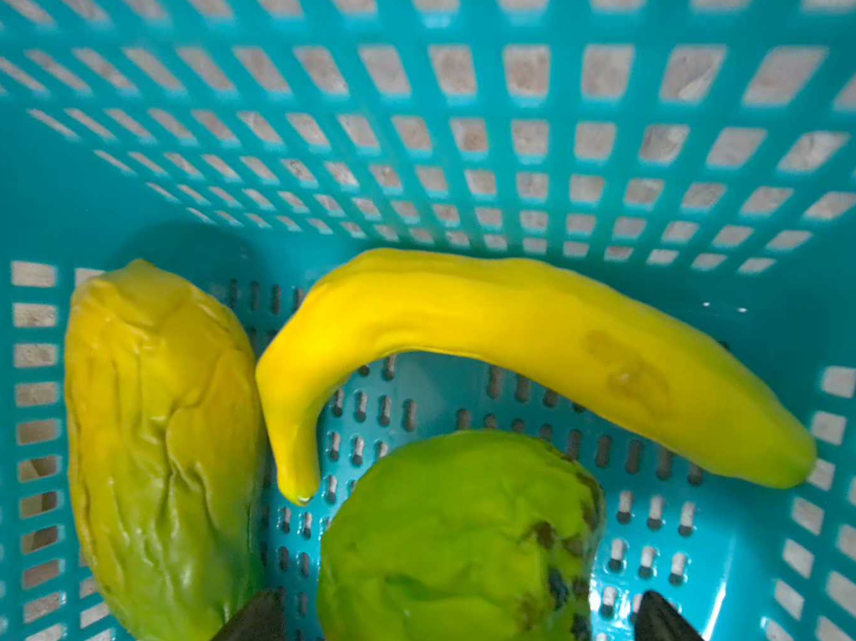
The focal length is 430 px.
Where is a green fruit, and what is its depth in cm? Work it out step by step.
Pixel: (460, 540)
Edge pixels: (320, 577), (589, 577)
Apparent size = 589 - 320 = 269 px
True size ≈ 5.8 cm
Depth = focal length * true size / apparent size = 430 * 5.8 / 269 = 9.3 cm
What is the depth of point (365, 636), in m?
0.083
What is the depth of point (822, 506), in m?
0.102
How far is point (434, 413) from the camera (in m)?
0.145
